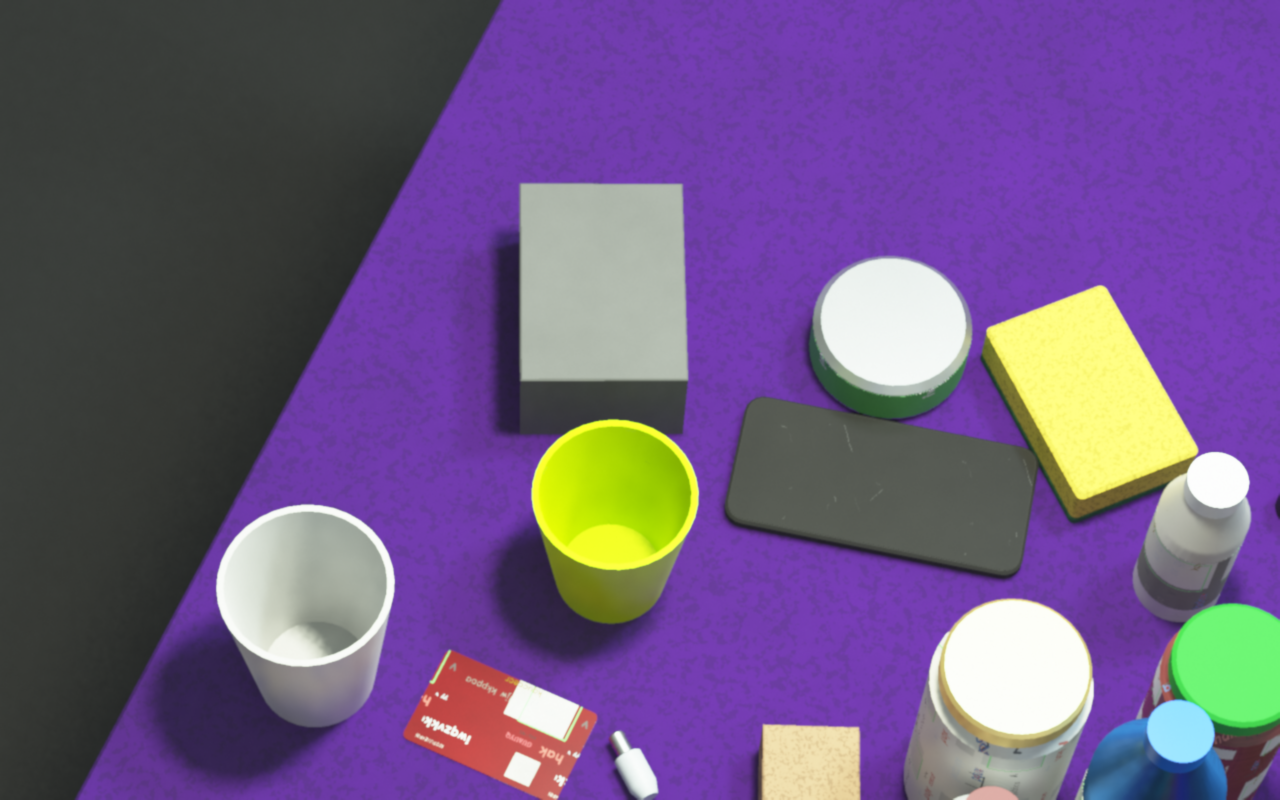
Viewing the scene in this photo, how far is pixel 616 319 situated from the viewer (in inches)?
71.25

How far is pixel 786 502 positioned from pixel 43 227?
1.251 m

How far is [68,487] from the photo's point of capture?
110.41 inches

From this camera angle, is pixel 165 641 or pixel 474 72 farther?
pixel 474 72

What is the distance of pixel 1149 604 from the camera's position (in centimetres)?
180.6

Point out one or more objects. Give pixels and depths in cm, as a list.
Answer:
- cup (308, 610): 177.8 cm
- can (890, 337): 184.2 cm

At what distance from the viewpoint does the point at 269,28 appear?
9.894ft

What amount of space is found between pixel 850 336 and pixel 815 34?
0.218 m

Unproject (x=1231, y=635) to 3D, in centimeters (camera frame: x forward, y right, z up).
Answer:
(164.5, 28.0, -11.2)

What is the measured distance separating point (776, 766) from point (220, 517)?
1147mm

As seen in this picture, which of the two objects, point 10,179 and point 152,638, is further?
point 10,179

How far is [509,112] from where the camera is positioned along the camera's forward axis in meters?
1.940

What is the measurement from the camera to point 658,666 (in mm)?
1787

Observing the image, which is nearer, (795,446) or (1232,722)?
(1232,722)

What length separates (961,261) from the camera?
190.5 centimetres

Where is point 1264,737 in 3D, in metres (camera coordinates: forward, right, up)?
(1.642, 0.295, -0.160)

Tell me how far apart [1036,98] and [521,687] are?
1.514ft

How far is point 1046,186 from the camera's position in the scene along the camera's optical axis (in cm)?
192.9
